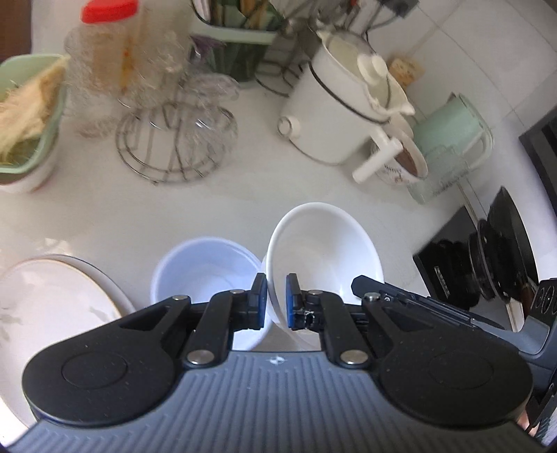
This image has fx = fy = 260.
Give me the range from the camera to the mint jug @ (453, 136). around 55.0cm
Give me the range from the camera to the spot at (317, 133). around 41.6cm
Give me the range from the camera to the black stove @ (487, 265). around 46.1cm
Give me the range from the camera to the white electric pot @ (345, 118). around 37.4cm
Give me the range from the camera to the spot at (415, 50). around 73.3cm
Give me the range from the camera to the spot at (184, 306). around 8.8cm
depth of the spot at (161, 178) around 32.1cm
